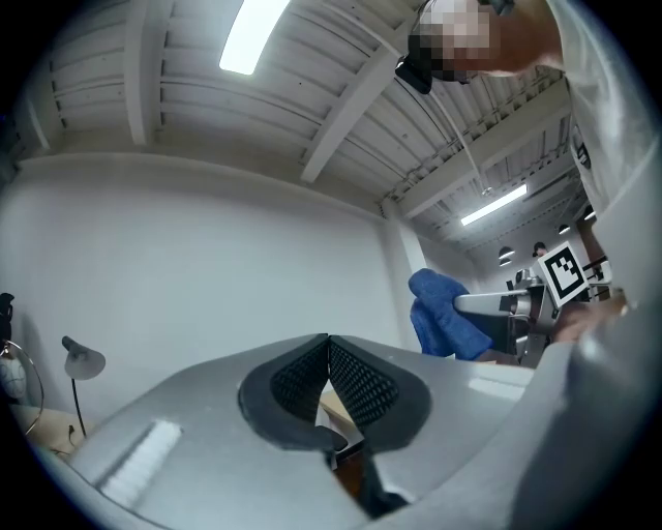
The difference in camera distance, point (301,351) minus point (220,385), is 0.035 m.
Point (330,349) sits 0.098 m from the camera.
Of point (227,362) and point (324,372), the shallower in depth is point (227,362).
The distance between the lens and point (392,361) is 0.069 m.
distance from point (330,349) to point (227,362) is roughly 0.064 m
The distance between the lens and point (362,373) is 0.072 m.
The estimated distance from point (362,373) to point (220,385) is 0.067 m.
